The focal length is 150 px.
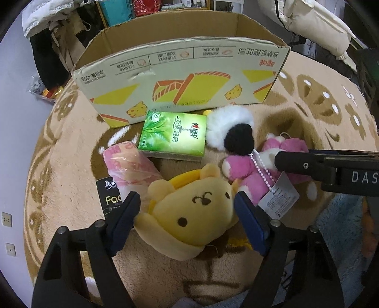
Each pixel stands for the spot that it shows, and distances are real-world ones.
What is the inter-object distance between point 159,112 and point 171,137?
40 millimetres

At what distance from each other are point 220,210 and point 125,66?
0.149m

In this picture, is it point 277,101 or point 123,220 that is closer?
point 123,220

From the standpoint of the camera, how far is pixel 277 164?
12.3 centimetres

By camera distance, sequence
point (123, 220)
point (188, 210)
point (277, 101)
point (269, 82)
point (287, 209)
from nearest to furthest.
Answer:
point (123, 220), point (188, 210), point (287, 209), point (269, 82), point (277, 101)

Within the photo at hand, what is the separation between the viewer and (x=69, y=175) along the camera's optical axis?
0.173m

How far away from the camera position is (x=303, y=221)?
0.138m

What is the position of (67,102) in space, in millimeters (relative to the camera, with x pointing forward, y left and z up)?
(257, 299, 131)

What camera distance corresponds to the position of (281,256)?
0.043m

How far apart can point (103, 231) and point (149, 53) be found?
0.447ft

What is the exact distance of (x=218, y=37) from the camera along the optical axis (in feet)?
0.319

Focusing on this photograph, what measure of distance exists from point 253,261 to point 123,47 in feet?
1.236

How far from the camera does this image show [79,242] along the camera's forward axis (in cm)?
5.3

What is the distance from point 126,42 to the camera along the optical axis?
182mm

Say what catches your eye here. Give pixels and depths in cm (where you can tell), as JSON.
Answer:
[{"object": "black tissue pack", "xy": [110, 197], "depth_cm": 14.0}, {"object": "pink wrapped pack", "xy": [129, 166], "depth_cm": 14.8}, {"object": "green tissue pack", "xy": [174, 135], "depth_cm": 15.9}, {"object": "tan rug", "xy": [307, 99]}, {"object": "yellow bear plush", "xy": [189, 213], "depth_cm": 9.7}, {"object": "open cardboard box", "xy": [182, 80], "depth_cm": 14.3}]

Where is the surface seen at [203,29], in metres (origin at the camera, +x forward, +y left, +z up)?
(0.190, -0.028, 0.224)

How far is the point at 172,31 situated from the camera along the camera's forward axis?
0.613ft

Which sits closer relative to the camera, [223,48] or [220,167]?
[223,48]
